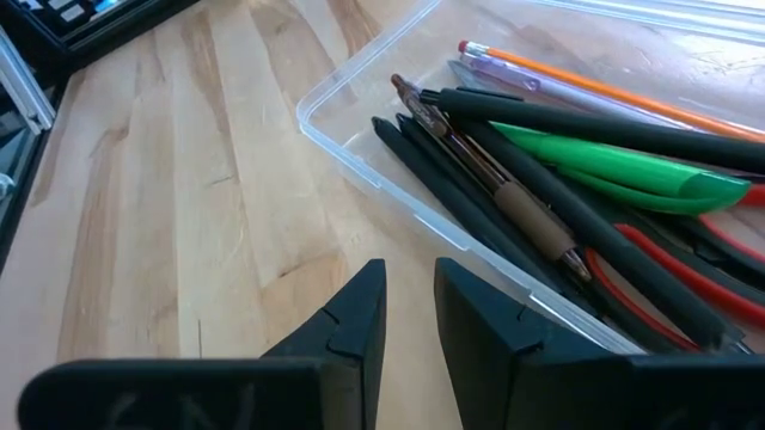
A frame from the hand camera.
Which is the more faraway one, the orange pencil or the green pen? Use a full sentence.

In terms of distance to the camera, between the orange pencil and the green pen the larger belongs to the orange pencil.

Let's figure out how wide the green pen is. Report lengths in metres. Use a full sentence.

The green pen is roughly 0.017 meters across.

